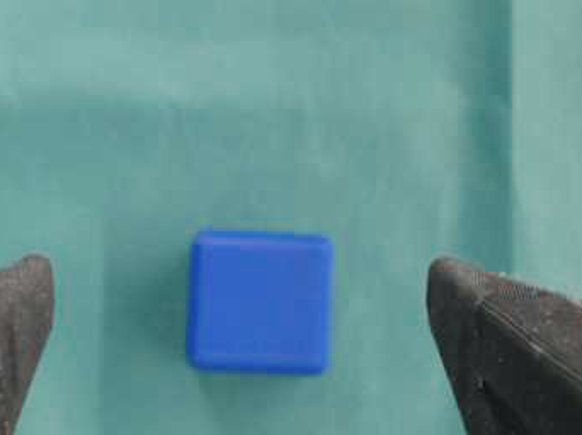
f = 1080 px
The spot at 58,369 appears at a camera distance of 0.328 m.
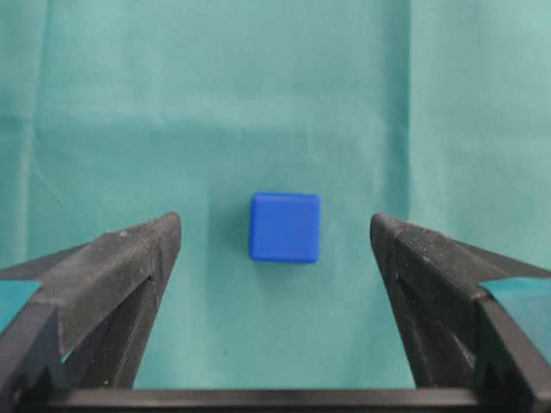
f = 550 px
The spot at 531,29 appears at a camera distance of 0.362 m.
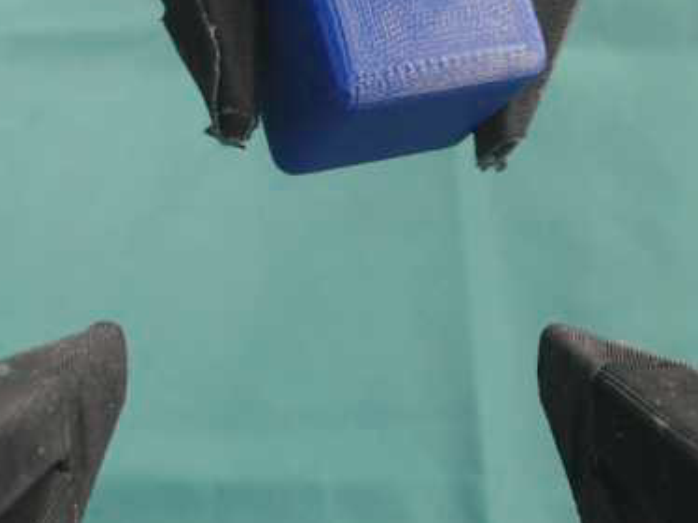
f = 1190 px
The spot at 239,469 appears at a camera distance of 0.471 m.
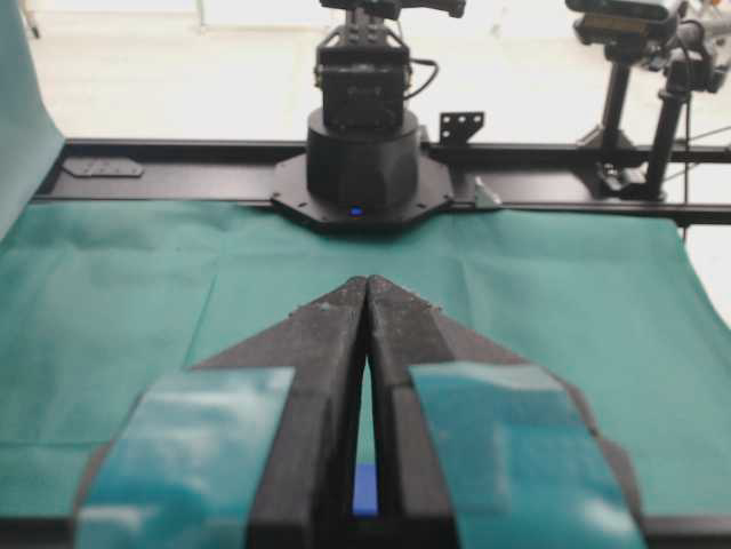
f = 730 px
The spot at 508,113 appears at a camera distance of 2.766 m.
